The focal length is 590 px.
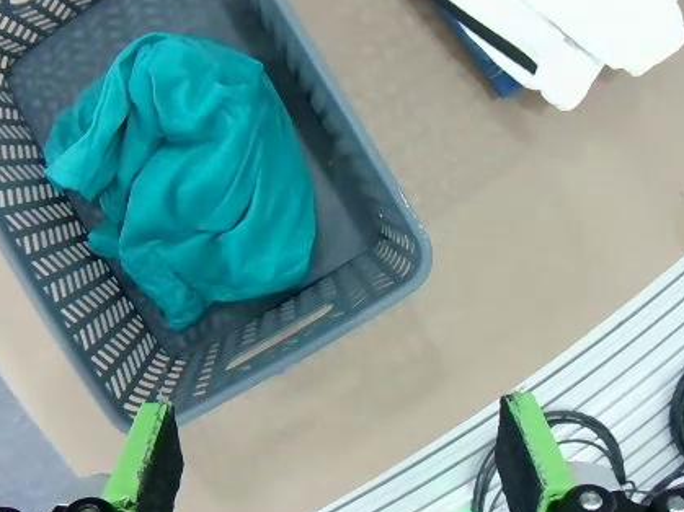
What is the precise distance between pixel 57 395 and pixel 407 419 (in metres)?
0.302

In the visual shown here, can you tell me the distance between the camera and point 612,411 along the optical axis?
668 mm

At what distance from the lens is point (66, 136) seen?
1.316 feet

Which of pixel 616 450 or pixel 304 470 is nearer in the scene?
pixel 304 470

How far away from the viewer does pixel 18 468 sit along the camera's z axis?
1373 mm

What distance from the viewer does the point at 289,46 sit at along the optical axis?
35.3 cm

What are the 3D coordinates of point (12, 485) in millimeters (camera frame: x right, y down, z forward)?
(-908, 652, 1379)

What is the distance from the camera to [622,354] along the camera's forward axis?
2.152 feet

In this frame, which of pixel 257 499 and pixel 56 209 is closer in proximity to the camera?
pixel 56 209

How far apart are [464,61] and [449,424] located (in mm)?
305

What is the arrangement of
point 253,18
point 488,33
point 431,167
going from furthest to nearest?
point 431,167 > point 253,18 > point 488,33

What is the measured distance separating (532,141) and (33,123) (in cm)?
40.7

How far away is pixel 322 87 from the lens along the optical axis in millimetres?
336

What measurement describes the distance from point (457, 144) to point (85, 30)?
12.26 inches

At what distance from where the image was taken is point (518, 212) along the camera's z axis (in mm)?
469

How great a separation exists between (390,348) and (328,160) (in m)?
0.160

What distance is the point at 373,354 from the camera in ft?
1.570

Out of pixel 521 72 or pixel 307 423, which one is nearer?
pixel 521 72

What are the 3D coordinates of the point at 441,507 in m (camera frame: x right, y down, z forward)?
(0.121, 0.306, 0.665)

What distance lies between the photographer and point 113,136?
351mm

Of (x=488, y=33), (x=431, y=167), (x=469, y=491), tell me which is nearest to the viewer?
(x=488, y=33)

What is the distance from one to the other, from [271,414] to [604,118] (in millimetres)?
378

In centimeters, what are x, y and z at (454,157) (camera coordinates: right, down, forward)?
(8.9, -7.8, 45.8)
